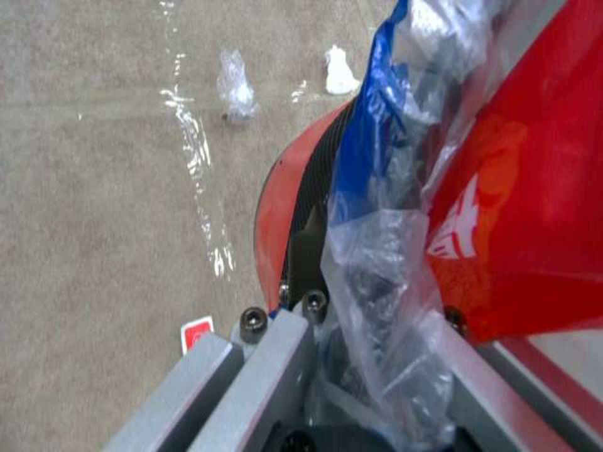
Report the point-to-point distance between pixel (x=19, y=384) and pixel (x=127, y=376). Measure in inches.
Answer:
About 4.6 inches.
From where this photo was taken, how far away is pixel (x=68, y=71), in inches?
Answer:
About 19.6 inches.
Does the gap between the lens and pixel (x=312, y=53) exceed 60 inches?
Answer:
No.
camera to pixel (x=168, y=263) distance pls
Measure in inches.
Answer:
About 18.7 inches.
depth from camera for pixel (x=19, y=384)
Measure in inches.
Answer:
About 14.7 inches.
Can you estimate how far pixel (x=42, y=291) is from pixel (x=294, y=61), in inches?
Answer:
About 22.9 inches.
